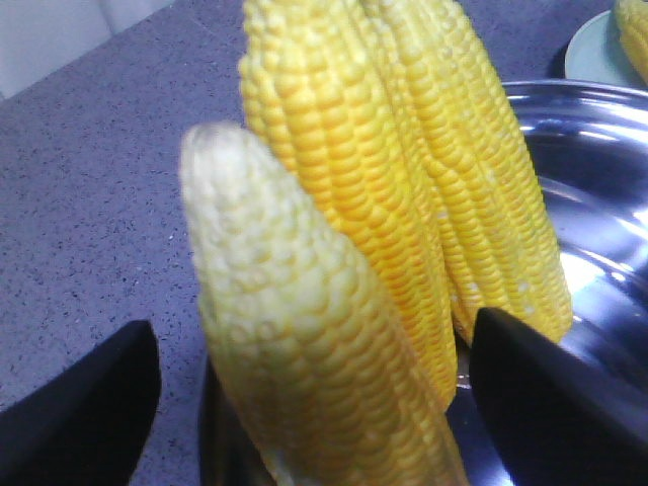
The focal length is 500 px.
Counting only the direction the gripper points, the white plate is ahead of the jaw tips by 31.0 cm.
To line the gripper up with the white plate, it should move 22.6 cm to the right and 4.5 cm up.
